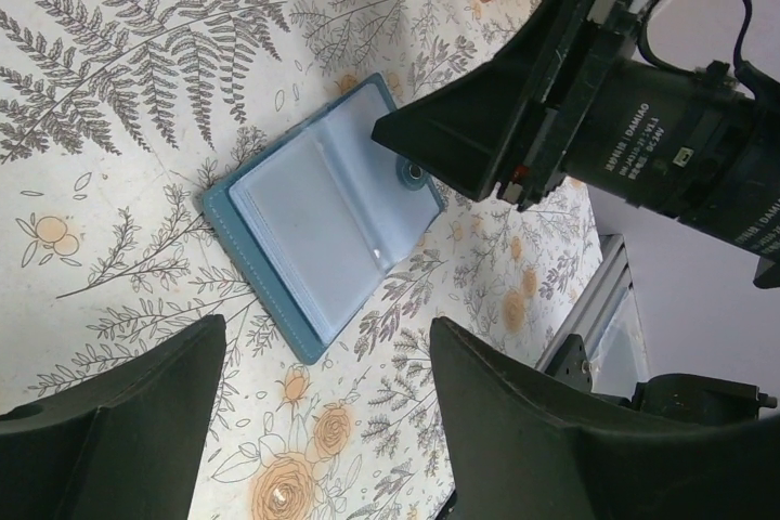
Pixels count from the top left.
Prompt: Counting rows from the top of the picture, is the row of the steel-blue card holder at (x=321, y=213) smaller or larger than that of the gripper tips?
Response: The row number is smaller for the steel-blue card holder at (x=321, y=213).

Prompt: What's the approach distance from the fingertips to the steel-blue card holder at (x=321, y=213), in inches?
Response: 3.9 inches ahead.

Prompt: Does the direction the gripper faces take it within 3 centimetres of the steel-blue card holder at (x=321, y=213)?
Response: no

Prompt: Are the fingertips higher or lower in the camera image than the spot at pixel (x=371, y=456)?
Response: The fingertips are higher in the camera image.

